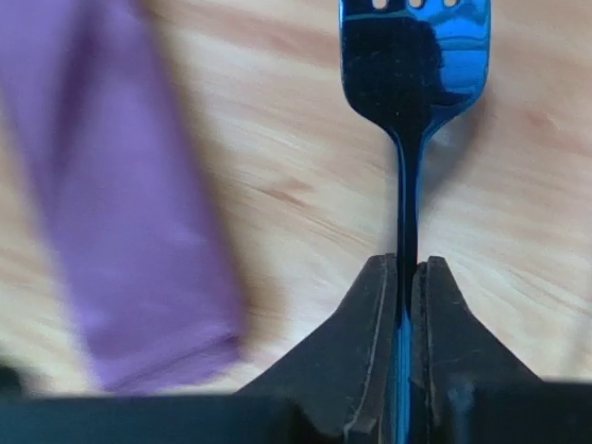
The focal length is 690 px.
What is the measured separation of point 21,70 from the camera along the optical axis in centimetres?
32.8

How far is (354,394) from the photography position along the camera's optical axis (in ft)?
0.258

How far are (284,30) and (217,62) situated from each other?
3.5 centimetres

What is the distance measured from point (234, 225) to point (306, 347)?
0.224 meters

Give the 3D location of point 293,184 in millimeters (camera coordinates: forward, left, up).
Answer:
(307, 0, 17)

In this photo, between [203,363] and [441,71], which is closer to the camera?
[441,71]

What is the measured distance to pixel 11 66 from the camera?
331 mm

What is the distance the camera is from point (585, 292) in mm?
261

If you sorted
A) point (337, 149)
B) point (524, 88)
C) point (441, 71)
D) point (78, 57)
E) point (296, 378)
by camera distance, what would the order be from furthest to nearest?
point (78, 57) > point (337, 149) > point (524, 88) > point (441, 71) > point (296, 378)

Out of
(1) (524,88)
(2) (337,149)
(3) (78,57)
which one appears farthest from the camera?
(3) (78,57)

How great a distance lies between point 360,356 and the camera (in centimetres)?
9.2

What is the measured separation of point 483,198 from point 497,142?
2.3 centimetres

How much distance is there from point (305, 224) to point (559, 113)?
11.8 centimetres

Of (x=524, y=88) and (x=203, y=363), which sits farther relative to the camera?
(x=203, y=363)

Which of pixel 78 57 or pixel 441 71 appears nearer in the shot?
pixel 441 71

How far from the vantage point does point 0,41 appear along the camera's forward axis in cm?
33.2

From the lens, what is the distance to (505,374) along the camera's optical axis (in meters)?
0.082

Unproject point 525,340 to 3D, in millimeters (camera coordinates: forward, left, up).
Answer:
(272, -94, -49)

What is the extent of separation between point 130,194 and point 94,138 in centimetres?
3.2

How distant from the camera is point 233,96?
315 mm

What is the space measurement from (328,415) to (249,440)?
3.7 cm

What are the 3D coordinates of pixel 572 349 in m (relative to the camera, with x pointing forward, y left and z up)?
(0.265, -0.112, -0.052)

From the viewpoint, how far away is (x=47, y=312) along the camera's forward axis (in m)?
0.363
